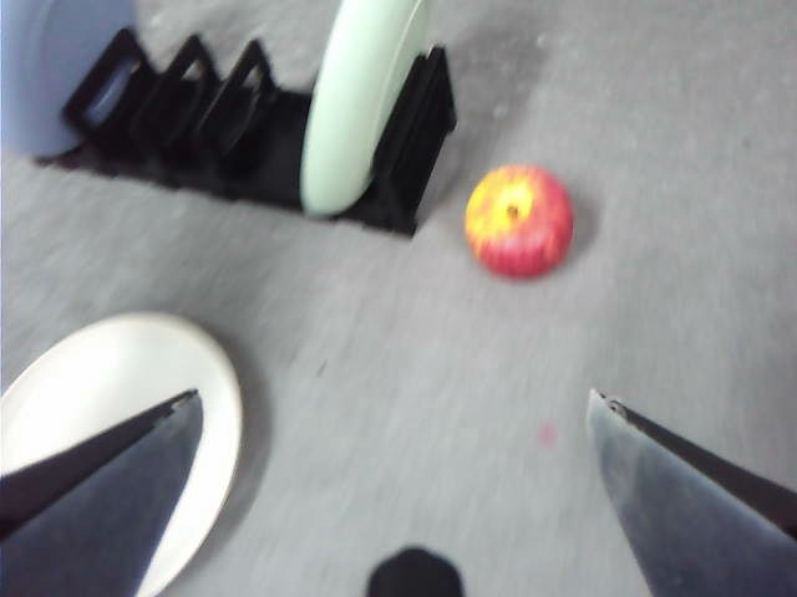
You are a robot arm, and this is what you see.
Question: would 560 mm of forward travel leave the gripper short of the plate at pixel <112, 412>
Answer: no

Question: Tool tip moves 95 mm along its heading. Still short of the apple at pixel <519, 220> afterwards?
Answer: yes

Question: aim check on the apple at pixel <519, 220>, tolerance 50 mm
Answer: no

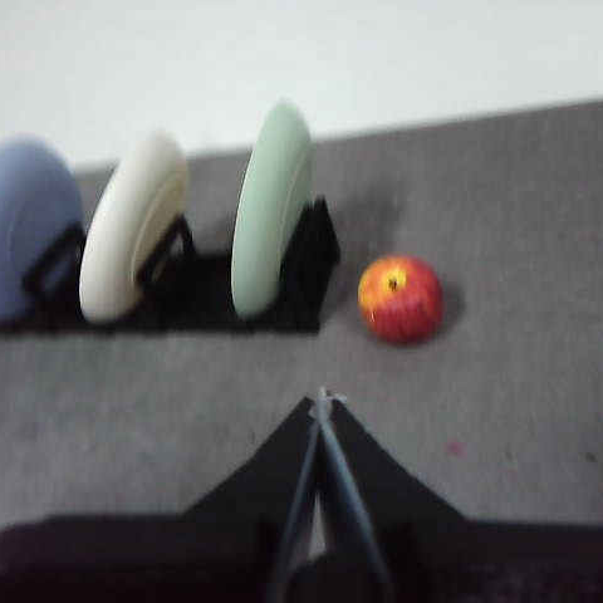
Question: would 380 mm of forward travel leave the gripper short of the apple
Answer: no

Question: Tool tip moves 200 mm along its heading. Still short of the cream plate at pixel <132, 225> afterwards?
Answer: yes

